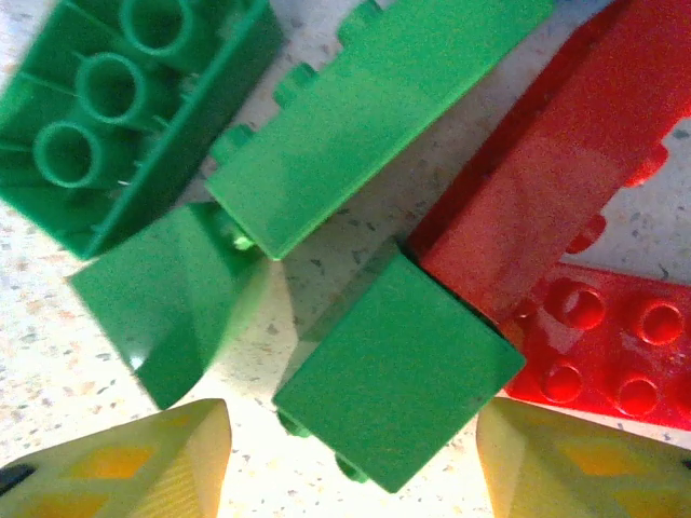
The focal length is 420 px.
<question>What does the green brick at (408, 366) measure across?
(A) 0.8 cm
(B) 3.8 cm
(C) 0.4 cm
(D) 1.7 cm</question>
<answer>B</answer>
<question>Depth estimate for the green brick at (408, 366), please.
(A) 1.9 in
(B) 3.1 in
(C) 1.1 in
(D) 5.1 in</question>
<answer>B</answer>
